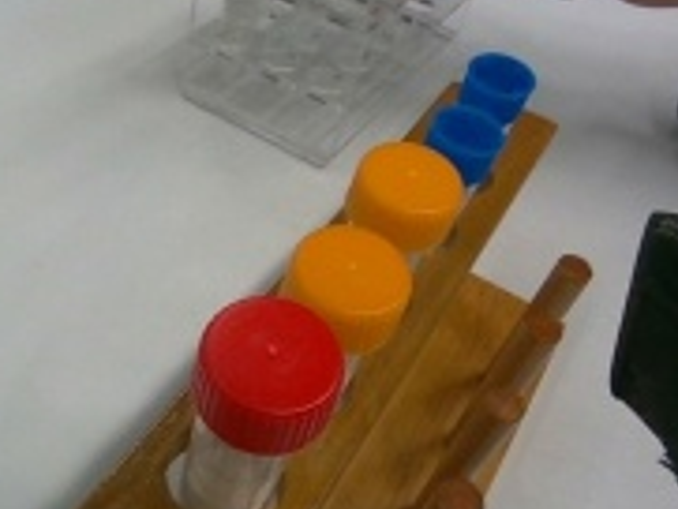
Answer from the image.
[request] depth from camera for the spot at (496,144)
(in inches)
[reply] Around 7in.
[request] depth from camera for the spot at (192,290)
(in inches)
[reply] Around 12in.
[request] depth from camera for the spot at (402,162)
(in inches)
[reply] Around 7in.
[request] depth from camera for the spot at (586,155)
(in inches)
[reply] Around 16in.
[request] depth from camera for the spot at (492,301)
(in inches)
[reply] Around 12in.
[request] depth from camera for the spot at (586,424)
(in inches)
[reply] Around 12in.
